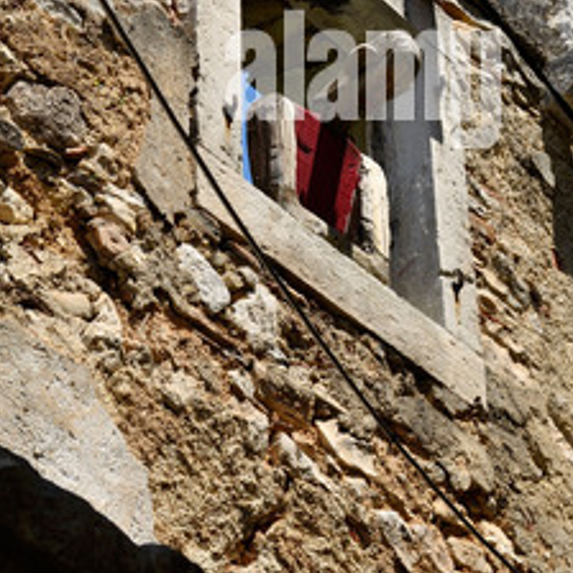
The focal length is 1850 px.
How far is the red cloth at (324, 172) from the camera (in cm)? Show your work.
Endpoints: (338, 122), (338, 235)
True size ≈ 32.2 cm
Size in pixels = 235 - 122 = 113 px
Distance from the camera = focal length * true size / size in pixels = 1850 * 32.2 / 113 = 527.2 cm
